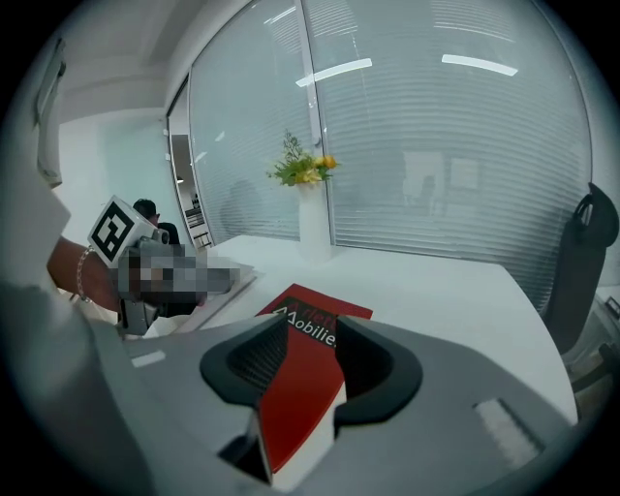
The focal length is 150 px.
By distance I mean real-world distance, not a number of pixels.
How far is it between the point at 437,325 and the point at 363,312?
14.7 cm

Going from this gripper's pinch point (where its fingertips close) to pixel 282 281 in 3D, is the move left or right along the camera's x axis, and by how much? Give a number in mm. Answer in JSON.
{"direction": "left", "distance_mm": 71}

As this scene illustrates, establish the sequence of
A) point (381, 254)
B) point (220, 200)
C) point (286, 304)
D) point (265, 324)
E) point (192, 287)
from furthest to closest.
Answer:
point (220, 200) → point (381, 254) → point (286, 304) → point (192, 287) → point (265, 324)

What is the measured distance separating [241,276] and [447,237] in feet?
2.03

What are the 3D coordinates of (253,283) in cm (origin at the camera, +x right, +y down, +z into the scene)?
(-16.1, 11.4, 37.9)

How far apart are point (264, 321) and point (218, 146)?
102.7 cm

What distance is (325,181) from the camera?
1.637ft

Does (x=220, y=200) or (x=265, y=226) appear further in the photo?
(x=220, y=200)

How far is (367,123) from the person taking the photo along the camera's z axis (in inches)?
14.20

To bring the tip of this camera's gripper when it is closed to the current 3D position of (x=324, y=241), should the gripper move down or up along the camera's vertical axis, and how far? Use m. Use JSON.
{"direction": "up", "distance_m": 0.054}

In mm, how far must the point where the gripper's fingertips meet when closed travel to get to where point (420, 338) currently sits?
81

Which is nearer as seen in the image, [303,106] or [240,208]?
[303,106]

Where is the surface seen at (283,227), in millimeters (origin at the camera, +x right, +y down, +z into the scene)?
(-132, -68, 668)

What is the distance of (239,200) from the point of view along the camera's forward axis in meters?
0.76

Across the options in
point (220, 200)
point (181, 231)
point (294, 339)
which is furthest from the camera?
point (181, 231)

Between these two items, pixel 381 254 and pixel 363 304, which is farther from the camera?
pixel 381 254

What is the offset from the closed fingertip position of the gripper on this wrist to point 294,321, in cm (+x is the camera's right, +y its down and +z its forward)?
(-2.0, 7.2, 10.7)

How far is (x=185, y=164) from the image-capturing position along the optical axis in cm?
301.5

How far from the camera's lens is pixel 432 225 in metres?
0.38

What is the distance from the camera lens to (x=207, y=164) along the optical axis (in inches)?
32.10

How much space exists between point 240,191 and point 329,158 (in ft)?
1.92

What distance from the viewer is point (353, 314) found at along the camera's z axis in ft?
0.69

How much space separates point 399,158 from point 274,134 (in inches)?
18.93

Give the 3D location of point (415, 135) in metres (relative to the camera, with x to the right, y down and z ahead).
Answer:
(0.296, -0.307, 0.312)

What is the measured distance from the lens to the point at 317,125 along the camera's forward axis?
16.32 inches

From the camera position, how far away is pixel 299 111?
1.414 ft

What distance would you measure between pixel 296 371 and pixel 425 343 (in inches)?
6.21
